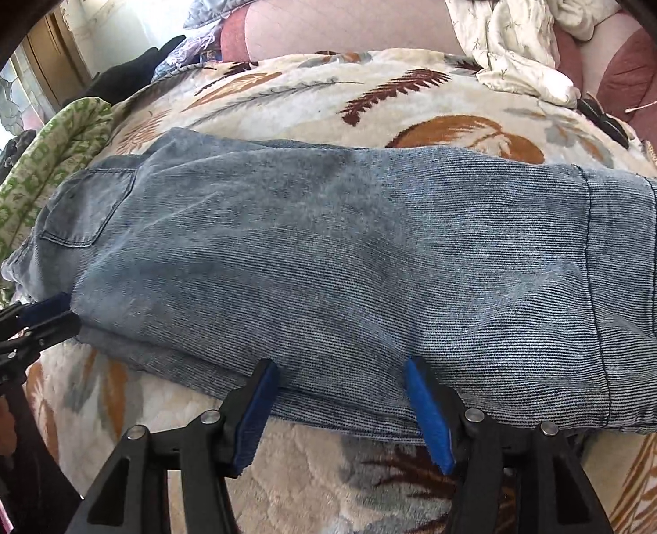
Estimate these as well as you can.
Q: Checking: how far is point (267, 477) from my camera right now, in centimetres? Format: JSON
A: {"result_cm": 8.9}
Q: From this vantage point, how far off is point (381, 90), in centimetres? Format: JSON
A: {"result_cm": 27.1}
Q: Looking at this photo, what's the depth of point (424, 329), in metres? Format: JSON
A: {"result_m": 0.111}
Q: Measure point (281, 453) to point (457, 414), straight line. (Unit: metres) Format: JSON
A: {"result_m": 0.076}
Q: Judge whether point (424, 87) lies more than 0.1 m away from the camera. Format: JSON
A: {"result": true}
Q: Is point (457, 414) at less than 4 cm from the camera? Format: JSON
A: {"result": false}
